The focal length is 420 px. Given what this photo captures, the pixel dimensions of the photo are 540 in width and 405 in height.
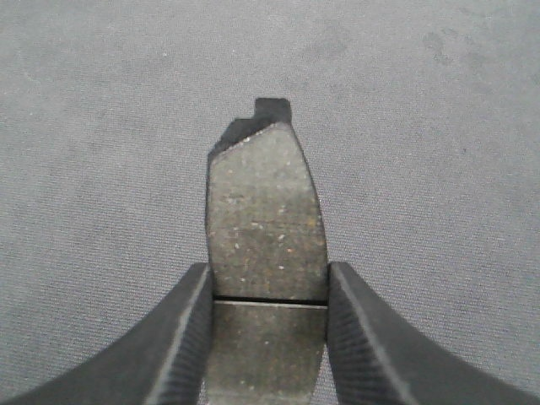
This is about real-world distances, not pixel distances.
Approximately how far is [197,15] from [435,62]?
0.259 meters

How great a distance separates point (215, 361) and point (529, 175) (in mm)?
323

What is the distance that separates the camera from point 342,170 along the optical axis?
35.6cm

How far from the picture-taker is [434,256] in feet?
1.026

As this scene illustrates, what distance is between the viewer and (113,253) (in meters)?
0.331

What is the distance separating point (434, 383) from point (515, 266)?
287mm

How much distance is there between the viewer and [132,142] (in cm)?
38.4

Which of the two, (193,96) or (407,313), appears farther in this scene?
(193,96)

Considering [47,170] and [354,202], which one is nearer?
[354,202]

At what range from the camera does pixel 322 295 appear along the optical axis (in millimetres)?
116

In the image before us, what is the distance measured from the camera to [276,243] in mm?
114

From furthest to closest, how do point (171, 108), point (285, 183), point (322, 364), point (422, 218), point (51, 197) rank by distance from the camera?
point (171, 108) → point (51, 197) → point (422, 218) → point (322, 364) → point (285, 183)

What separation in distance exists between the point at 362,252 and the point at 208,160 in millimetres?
228

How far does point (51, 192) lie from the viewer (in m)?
0.363

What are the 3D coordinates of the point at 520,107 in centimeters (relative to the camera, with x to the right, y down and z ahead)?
(22.6, -7.4, 37.9)

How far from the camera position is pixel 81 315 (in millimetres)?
308

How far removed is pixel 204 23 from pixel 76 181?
8.74 inches

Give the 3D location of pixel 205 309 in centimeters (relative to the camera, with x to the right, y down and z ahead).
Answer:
(-1.6, 3.1, 10.7)

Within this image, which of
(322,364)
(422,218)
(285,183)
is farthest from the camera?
(422,218)

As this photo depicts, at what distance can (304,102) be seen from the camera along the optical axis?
39.7cm

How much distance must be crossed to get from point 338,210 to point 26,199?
0.266m

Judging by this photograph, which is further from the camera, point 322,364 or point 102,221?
point 102,221

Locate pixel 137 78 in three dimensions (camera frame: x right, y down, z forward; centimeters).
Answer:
(-13.4, -11.3, 42.5)
